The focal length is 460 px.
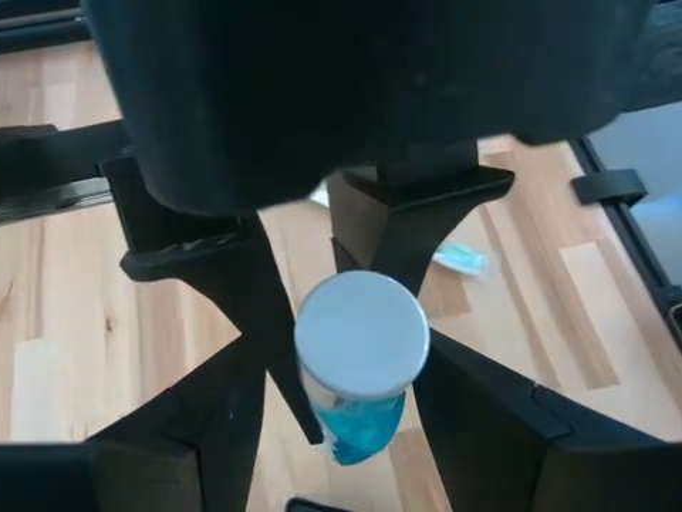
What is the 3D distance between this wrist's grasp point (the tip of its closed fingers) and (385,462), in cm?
24.0

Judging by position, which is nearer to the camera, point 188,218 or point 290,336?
point 188,218

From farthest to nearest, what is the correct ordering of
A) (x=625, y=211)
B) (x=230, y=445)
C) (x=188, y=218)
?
(x=625, y=211) > (x=188, y=218) > (x=230, y=445)

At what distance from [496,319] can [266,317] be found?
0.966 ft

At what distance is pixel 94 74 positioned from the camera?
44.8 centimetres

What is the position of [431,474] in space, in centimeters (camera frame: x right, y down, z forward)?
(6.0, 14.8, 31.5)

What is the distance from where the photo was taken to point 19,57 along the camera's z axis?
0.453 metres

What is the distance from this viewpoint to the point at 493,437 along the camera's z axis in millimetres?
72

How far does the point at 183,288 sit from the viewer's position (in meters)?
0.359

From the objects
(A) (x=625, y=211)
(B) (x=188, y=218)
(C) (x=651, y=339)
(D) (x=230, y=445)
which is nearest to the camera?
(D) (x=230, y=445)

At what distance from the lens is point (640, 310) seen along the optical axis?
1.233 feet

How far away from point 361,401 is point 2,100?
1.713ft

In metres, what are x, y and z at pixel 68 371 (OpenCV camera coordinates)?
(-0.203, 0.087, 0.325)

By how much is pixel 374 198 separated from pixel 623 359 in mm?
336

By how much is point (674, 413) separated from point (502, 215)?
18.6 cm

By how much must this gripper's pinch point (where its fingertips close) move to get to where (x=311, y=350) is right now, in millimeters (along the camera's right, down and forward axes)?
(-5, -4, -32)

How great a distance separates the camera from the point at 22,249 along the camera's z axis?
36.3 centimetres

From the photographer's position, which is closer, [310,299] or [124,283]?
[310,299]

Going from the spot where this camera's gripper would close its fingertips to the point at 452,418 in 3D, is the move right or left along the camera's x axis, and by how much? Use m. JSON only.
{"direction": "right", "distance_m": 0.020}

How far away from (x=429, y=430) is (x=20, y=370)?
1.140 ft

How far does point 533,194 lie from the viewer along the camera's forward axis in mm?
416

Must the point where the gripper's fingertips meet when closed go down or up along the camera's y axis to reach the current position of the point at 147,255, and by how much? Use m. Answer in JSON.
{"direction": "up", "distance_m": 0.020}

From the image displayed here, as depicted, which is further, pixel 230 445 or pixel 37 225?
pixel 37 225

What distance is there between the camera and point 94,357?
33.0cm

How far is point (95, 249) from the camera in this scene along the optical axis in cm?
36.7

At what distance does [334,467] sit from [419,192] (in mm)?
264

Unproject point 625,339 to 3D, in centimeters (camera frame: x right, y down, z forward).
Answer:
(21.4, 6.3, 36.5)
